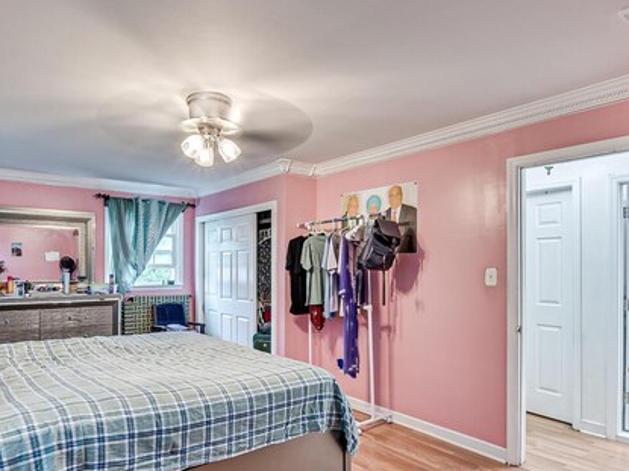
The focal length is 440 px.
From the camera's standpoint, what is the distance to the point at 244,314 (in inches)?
190

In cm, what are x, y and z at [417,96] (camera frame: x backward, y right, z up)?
(-270, 61, 83)

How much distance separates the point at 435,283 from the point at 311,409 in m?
1.67

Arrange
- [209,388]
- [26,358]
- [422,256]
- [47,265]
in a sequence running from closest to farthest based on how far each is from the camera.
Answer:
[209,388]
[26,358]
[422,256]
[47,265]

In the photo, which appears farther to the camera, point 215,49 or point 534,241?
point 534,241

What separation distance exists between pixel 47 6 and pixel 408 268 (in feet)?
9.46

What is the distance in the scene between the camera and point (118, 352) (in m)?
2.68

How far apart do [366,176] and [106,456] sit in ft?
10.2

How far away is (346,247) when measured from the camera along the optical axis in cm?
365

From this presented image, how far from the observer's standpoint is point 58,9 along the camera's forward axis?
1753 mm

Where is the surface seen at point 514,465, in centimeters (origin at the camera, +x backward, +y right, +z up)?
(-287, 132, -153)

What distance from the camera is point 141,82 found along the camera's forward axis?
95.1 inches

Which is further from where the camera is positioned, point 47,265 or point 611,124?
point 47,265

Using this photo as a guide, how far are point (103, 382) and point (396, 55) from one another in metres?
2.05

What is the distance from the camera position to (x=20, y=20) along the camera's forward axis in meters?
1.82

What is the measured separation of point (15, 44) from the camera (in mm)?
2010

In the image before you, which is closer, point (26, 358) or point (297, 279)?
point (26, 358)

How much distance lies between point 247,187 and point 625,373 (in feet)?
12.5

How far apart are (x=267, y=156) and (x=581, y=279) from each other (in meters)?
2.86

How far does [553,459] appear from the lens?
118 inches

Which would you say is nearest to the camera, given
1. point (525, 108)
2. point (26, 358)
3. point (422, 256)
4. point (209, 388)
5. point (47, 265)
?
point (209, 388)

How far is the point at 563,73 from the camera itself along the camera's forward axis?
2.44 m

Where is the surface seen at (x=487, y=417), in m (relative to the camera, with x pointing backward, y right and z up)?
(-3.05, 1.21, -1.28)
